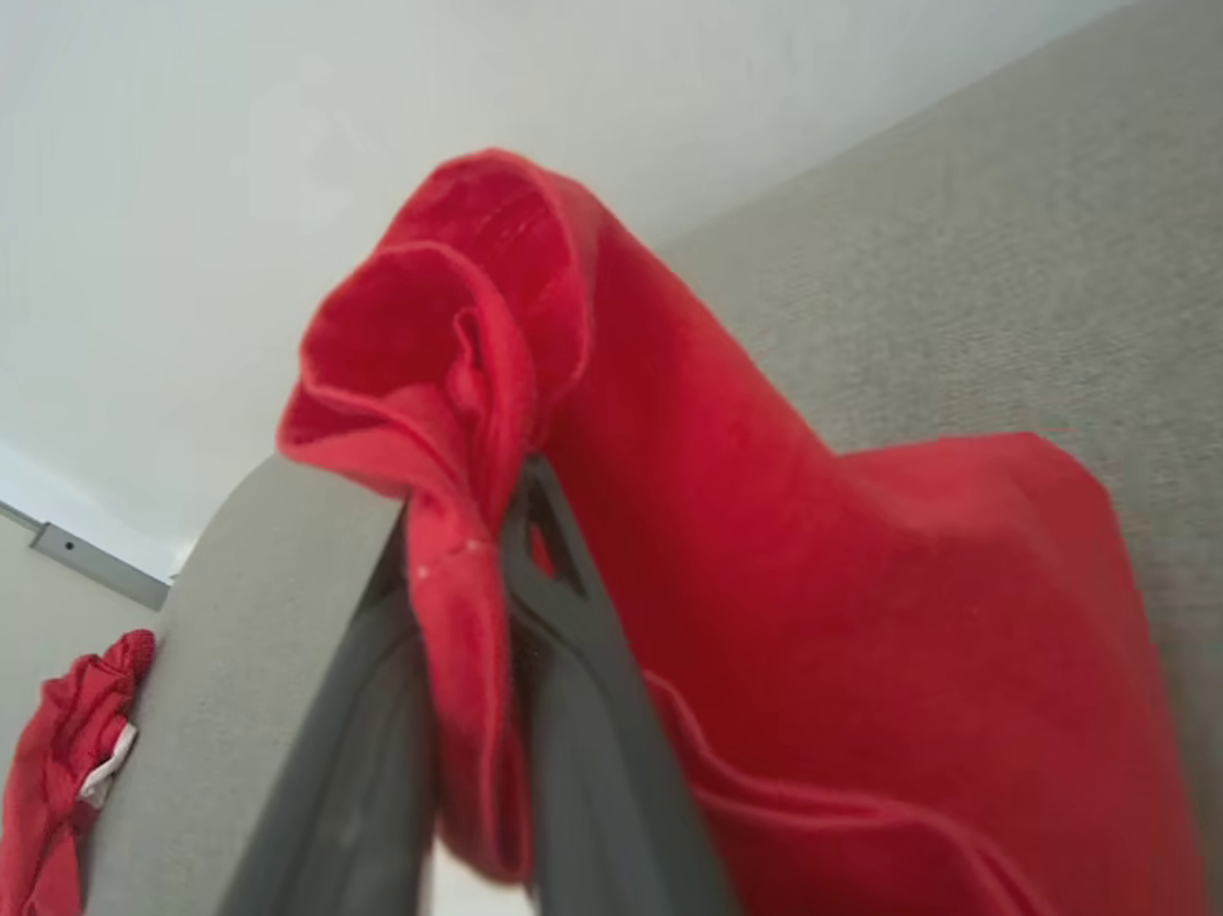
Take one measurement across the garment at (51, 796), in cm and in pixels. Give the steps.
Physical span: about 5.5 cm
Opposite edges: (8, 783), (96, 810)
Span in pixels = sqrt((96 - 8)^2 + (810 - 783)^2) = 92 px
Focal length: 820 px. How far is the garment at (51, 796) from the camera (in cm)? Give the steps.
Depth = focal length * physical span / span in pixels = 820 * 5.5 / 92 = 49.0 cm
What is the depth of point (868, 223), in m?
0.316
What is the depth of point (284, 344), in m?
0.804
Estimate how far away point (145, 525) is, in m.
1.218
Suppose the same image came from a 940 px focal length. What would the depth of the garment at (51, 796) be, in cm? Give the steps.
Depth = focal length * physical span / span in pixels = 940 * 5.5 / 92 = 56.2 cm
